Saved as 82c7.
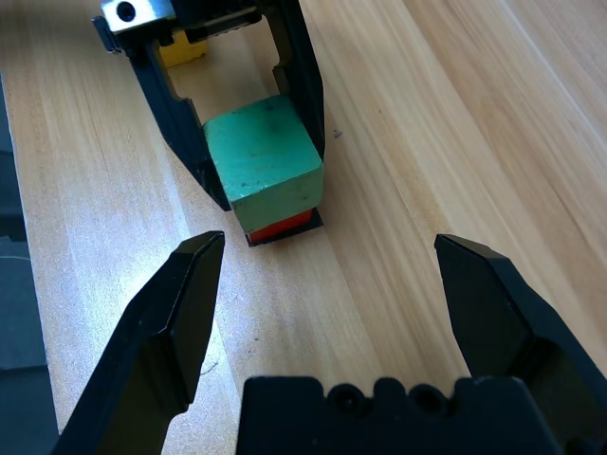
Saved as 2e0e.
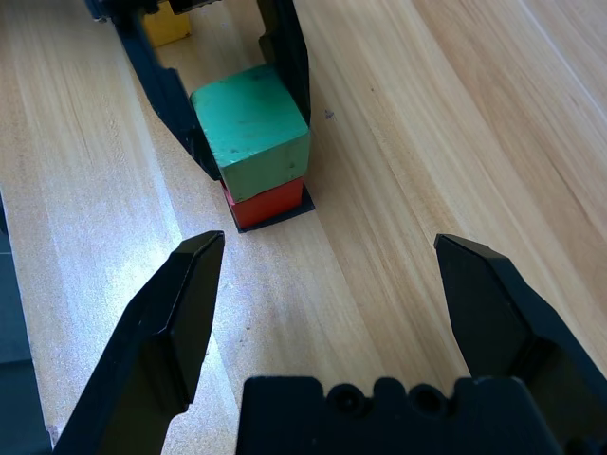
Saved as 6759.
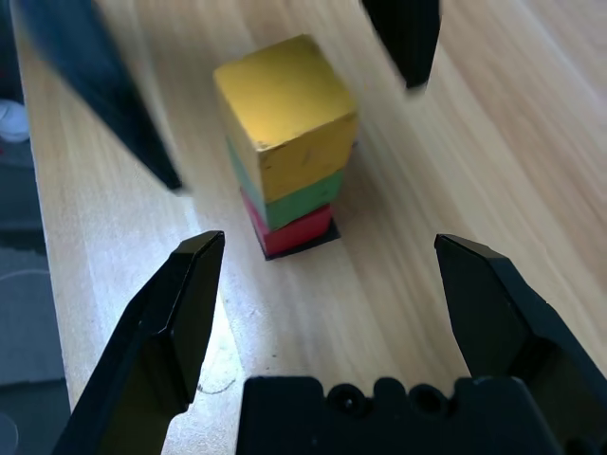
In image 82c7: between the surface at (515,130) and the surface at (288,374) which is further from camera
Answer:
the surface at (515,130)
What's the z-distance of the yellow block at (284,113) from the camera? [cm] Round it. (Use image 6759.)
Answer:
13 centimeters
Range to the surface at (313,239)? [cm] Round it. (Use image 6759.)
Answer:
23 centimeters
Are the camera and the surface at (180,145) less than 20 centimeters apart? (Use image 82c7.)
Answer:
yes
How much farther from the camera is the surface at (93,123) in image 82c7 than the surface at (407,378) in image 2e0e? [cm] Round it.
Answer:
6 centimeters
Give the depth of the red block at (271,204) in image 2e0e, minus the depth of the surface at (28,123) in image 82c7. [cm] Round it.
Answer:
-4 centimeters
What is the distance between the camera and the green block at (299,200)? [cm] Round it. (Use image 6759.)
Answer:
17 centimeters
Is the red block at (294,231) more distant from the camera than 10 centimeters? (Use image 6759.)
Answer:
yes
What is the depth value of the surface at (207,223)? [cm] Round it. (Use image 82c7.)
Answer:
23 centimeters
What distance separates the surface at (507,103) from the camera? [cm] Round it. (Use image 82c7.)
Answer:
28 centimeters
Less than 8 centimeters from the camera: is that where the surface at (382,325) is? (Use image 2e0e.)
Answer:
no
